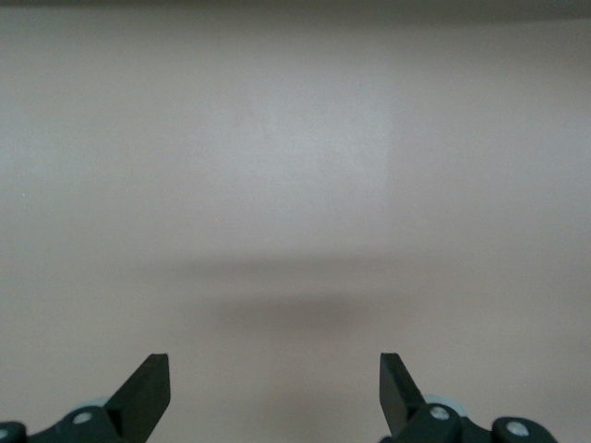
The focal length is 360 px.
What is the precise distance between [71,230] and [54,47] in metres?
0.279

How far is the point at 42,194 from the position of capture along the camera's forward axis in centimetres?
56.3

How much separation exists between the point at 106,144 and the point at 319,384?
51.8 cm

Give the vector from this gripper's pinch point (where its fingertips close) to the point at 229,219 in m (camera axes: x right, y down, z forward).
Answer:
(-0.098, -0.072, 0.402)

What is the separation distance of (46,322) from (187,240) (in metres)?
0.278

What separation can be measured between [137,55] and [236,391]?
55.9 cm

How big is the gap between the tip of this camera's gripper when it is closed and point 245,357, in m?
0.464

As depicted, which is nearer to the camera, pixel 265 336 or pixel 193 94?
pixel 193 94

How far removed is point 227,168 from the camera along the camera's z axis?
0.557 m

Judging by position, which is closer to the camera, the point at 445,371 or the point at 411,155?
the point at 411,155

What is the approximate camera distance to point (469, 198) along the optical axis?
1.836 feet

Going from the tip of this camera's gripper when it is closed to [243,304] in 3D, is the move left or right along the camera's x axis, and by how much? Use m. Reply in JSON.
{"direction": "left", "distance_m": 0.079}

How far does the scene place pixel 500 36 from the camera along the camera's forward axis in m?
0.531

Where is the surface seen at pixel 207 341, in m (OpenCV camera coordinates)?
(-0.151, 0.191, 0.590)

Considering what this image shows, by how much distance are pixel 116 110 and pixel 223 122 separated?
0.165 m

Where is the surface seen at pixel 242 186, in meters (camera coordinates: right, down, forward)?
(-0.087, -0.060, 0.560)

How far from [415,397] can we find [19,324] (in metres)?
0.698

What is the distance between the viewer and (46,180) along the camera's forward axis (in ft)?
1.839

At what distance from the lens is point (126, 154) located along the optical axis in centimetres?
55.5

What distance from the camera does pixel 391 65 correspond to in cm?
53.7

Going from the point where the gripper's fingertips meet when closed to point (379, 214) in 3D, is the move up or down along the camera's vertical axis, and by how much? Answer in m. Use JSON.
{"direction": "up", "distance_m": 0.079}

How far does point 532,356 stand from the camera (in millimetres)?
587

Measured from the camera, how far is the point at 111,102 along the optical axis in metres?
0.546

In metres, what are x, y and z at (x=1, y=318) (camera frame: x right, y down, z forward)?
(-0.492, 0.155, 0.588)
